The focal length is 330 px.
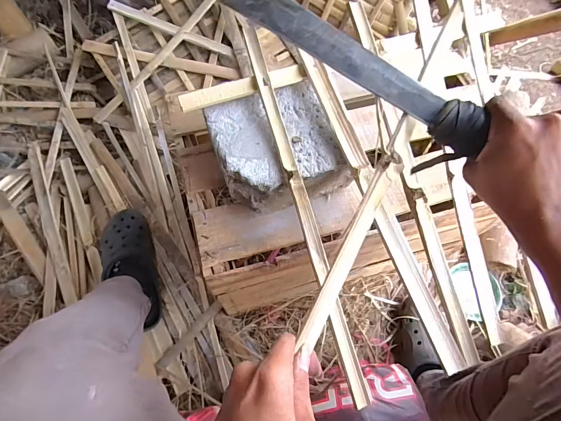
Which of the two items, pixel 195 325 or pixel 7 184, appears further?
pixel 7 184

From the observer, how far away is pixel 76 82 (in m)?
1.006

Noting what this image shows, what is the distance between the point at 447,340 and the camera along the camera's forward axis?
1.262 feet

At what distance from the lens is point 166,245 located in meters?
0.782

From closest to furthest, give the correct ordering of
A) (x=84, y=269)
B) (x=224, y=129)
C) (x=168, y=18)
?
1. (x=224, y=129)
2. (x=84, y=269)
3. (x=168, y=18)

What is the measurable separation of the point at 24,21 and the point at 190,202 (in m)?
1.025

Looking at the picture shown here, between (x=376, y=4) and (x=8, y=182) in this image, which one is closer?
(x=8, y=182)

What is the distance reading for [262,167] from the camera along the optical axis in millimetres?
436

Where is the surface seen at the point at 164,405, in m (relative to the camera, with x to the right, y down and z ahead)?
(-0.110, 0.186, 0.311)

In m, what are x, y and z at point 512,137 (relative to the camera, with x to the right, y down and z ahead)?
(0.194, -0.061, 0.275)

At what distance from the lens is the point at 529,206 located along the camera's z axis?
0.279 m

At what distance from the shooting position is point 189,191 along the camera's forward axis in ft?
1.717

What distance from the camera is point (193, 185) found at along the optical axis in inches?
20.78

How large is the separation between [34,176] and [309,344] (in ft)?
2.965

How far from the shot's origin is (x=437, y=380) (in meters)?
0.611

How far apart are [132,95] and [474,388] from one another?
0.986 meters

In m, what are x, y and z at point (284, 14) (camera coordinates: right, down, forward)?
(0.004, -0.208, 0.347)

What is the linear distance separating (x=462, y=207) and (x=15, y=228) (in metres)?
0.961

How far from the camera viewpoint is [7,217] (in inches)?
31.45

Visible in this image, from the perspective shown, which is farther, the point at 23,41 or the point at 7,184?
the point at 23,41

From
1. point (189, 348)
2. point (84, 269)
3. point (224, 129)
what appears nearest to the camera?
point (224, 129)

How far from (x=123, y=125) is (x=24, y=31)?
0.516m

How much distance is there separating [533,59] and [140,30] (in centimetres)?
131.4
